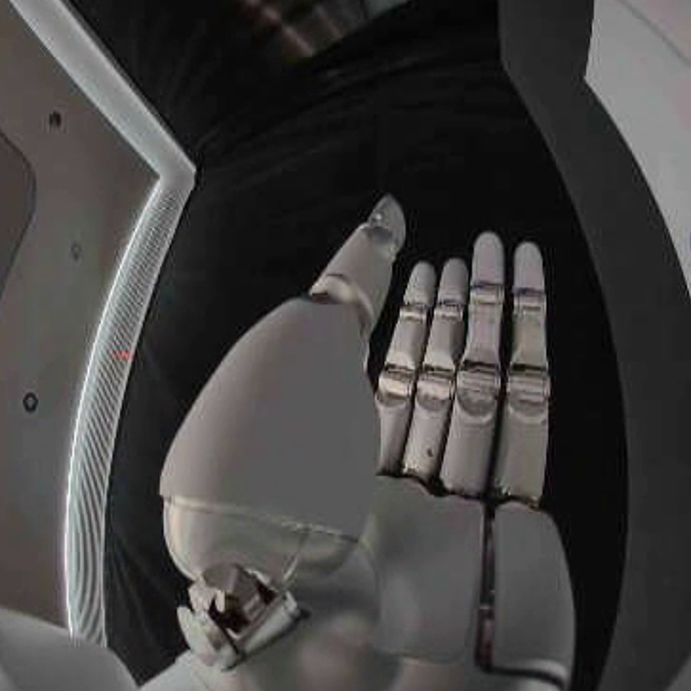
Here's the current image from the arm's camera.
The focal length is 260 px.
**Tell me the distance between the camera and the spot at pixel [179, 115].**
49.0 inches

**Tell me the distance between the camera and the spot at pixel [128, 217].**
46.7 inches

**Tell me the distance between the camera and the spot at pixel [229, 157].**
53.0 inches

**Tell me the distance between the camera and the spot at pixel [187, 332].**
40.8 inches

**Tell me the distance between the camera and the spot at pixel [168, 99].**
45.4 inches

